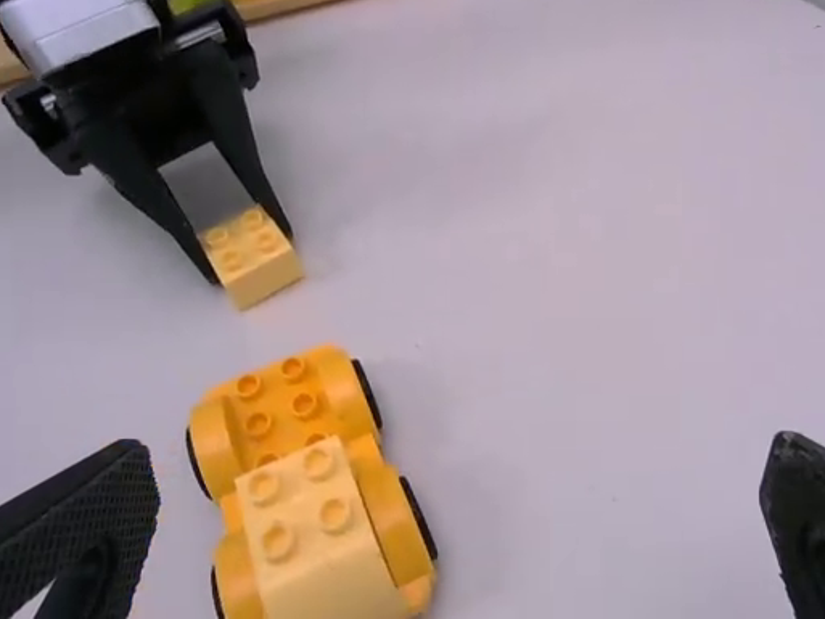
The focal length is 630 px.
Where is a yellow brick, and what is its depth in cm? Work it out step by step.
Pixel: (316, 555)
Edge pixels: (255, 572), (370, 526)
Apparent size = sqrt((370 - 255)**2 + (572 - 526)**2) = 124 px
True size ~ 3.2 cm
Depth = focal length * true size / apparent size = 630 * 3.2 / 124 = 16.3 cm
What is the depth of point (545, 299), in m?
0.267
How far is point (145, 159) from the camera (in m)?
0.263
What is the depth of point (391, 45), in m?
0.418
